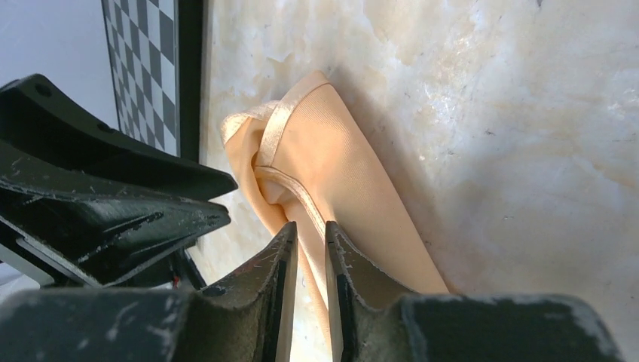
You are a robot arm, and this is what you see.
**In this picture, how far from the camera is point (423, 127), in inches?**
4.9 inches

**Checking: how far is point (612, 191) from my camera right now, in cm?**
8.5 centimeters

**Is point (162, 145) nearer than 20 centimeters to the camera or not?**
no

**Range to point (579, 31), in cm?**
8.3 centimeters

